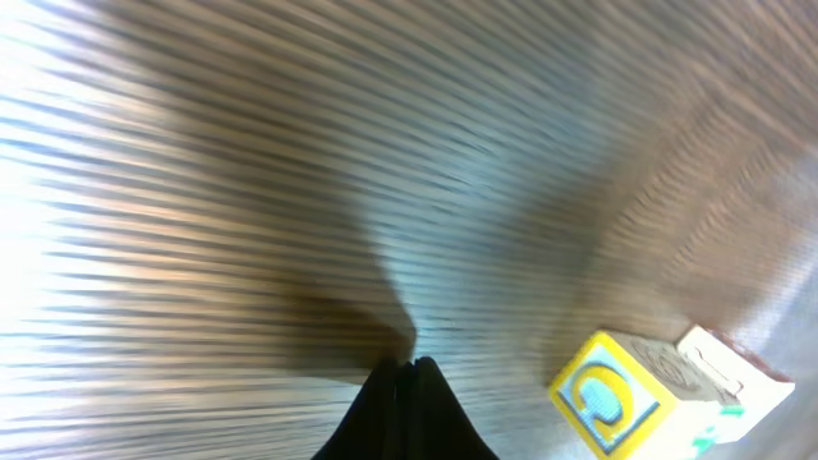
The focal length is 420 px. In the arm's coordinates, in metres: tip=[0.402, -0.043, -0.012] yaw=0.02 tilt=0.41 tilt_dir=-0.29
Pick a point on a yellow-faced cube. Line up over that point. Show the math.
Yellow-faced cube: at (640, 403)
Spot straight below the gripper: (400, 363)
Gap right in the picture ≈ 0.065 m
Gap up in the picture ≈ -0.023 m
Picture right, in the arm's axes = (cos(yaw), sin(yaw)) = (cos(0.02), sin(0.02)) = (1.000, 0.020)
Picture up, in the arm's axes = (-sin(yaw), cos(yaw)) = (-0.020, 1.000)
Move = gap right * picture right + gap up * picture up = 0.065 * (1.000, 0.020) + (-0.023) * (-0.020, 1.000) = (0.065, -0.022) m
Goal = tip + move = (0.402, -0.043) + (0.065, -0.022) = (0.467, -0.065) m
Distance to move = sqrt(0.065^2 + (-0.022)^2) = 0.069 m
Lined up to begin with (within 0.02 m)? 0.069 >= 0.02, so no
